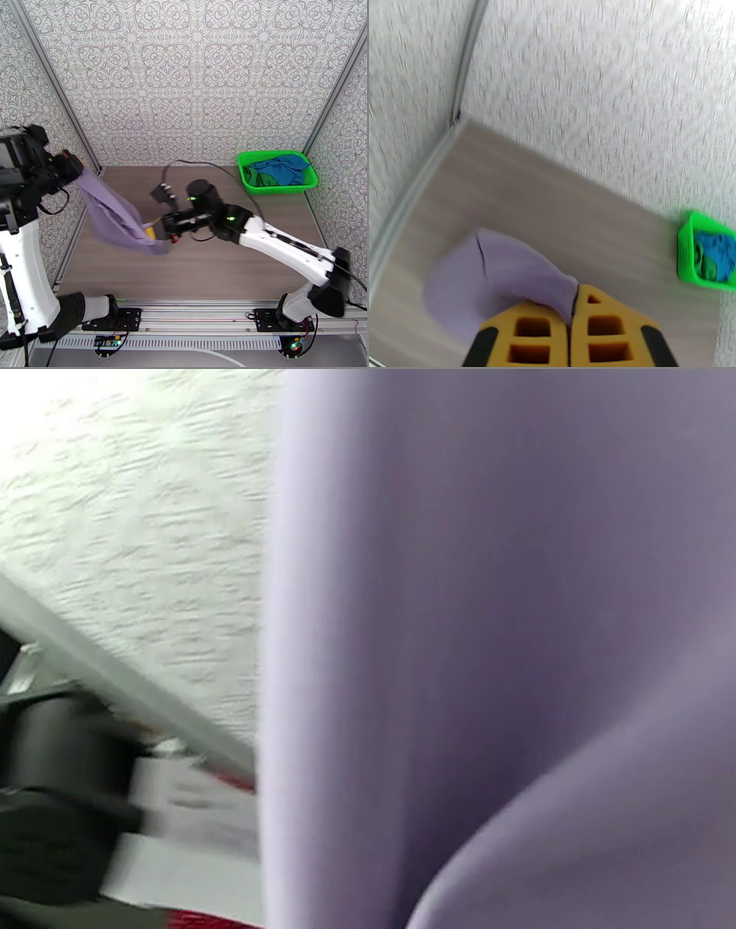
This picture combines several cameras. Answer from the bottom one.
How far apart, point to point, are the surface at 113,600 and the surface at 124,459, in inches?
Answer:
That's roughly 5.9 inches.
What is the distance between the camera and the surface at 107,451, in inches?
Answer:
The surface at 107,451 sits about 20.7 inches away.
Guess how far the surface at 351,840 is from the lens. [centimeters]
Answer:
I'd estimate 7.8 centimeters.
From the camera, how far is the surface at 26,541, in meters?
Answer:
0.577 meters, roughly.
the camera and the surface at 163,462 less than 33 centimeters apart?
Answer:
nope
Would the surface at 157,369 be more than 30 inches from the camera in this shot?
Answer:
nope
